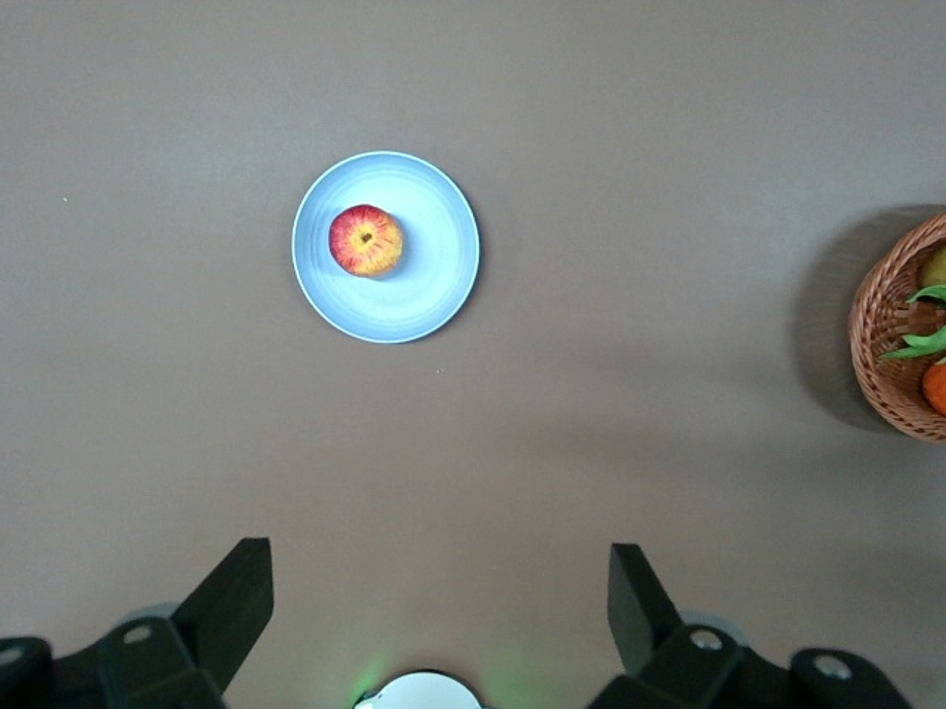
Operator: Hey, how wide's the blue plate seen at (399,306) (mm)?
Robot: 199 mm
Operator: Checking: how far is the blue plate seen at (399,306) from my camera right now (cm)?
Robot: 63.2 cm
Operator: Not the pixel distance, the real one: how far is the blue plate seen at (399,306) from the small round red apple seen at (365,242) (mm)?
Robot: 90 mm
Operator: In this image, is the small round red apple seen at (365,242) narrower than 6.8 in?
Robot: Yes
